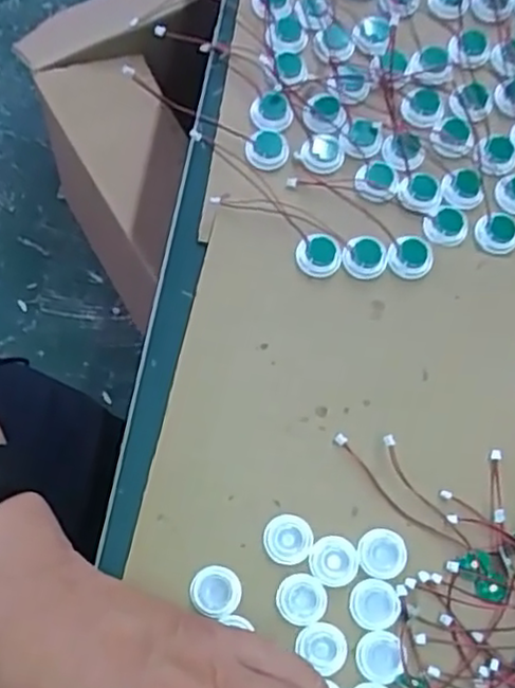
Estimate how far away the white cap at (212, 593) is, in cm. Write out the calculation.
Opposite edges: (216, 565), (216, 619)
True size ≈ 2.5 cm
Size in pixels = 619 − 565 = 54 px
Focal length ≈ 720 px
Distance from the camera = focal length × true size ÷ size in pixels = 720 × 2.5 ÷ 54 = 33.3 cm
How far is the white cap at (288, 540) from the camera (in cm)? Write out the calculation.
Opposite edges: (288, 514), (288, 566)
True size ≈ 2.5 cm
Size in pixels = 566 − 514 = 52 px
Distance from the camera = focal length × true size ÷ size in pixels = 720 × 2.5 ÷ 52 = 34.6 cm
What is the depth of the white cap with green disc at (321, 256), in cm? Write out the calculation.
Opposite edges: (295, 256), (342, 256)
True size ≈ 2.4 cm
Size in pixels = 342 − 295 = 47 px
Distance from the camera = focal length × true size ÷ size in pixels = 720 × 2.4 ÷ 47 = 36.8 cm
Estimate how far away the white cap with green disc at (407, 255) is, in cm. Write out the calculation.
Opposite edges: (387, 259), (433, 259)
True size ≈ 2.4 cm
Size in pixels = 433 − 387 = 46 px
Distance from the camera = focal length × true size ÷ size in pixels = 720 × 2.4 ÷ 46 = 37.6 cm
